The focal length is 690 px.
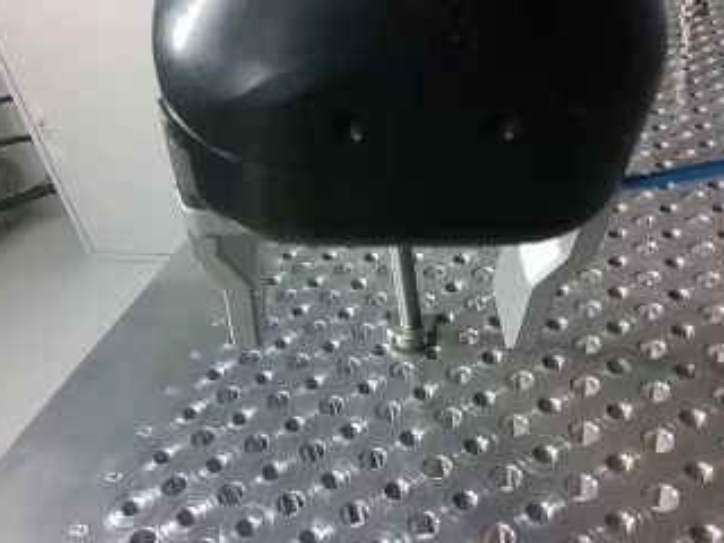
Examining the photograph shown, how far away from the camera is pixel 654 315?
24.7cm

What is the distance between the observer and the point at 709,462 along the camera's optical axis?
0.637 ft

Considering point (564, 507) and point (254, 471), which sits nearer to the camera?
point (564, 507)

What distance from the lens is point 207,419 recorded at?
9.38 inches

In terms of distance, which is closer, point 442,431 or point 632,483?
point 632,483

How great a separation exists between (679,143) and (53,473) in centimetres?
31.3

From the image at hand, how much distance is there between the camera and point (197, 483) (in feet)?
0.705

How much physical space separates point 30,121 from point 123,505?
5.058 feet

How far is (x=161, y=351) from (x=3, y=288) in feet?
5.584

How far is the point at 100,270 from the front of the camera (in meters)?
1.741

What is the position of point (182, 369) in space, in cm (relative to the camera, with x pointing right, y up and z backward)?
(-7.0, -3.8, -26.3)

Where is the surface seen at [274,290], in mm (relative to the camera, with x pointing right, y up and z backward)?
(-38, -8, -297)

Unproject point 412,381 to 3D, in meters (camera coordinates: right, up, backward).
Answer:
(0.018, -0.038, -0.238)

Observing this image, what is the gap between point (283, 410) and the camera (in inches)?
9.29

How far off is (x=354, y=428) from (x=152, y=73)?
133.0cm

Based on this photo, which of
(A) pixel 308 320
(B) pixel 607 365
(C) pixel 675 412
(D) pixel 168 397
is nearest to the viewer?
(C) pixel 675 412

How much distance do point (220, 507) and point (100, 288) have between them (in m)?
1.587

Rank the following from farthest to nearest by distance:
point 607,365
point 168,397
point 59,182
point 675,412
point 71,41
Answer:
point 59,182 → point 71,41 → point 168,397 → point 607,365 → point 675,412

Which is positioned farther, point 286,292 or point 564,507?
point 286,292

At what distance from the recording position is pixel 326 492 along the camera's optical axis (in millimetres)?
205

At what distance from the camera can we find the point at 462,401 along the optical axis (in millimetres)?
227

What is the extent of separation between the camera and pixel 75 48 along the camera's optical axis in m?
1.397

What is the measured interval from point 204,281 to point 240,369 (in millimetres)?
70
